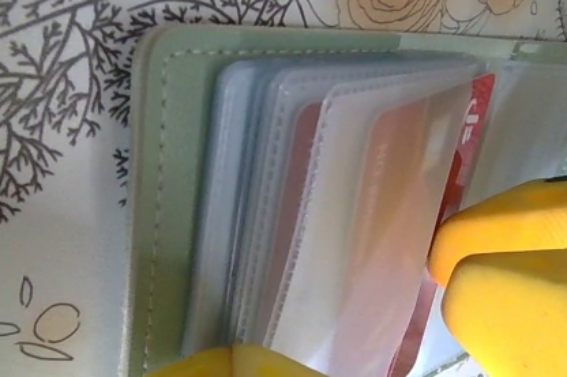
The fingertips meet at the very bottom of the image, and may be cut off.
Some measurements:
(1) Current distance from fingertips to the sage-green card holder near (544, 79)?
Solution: 114 millimeters
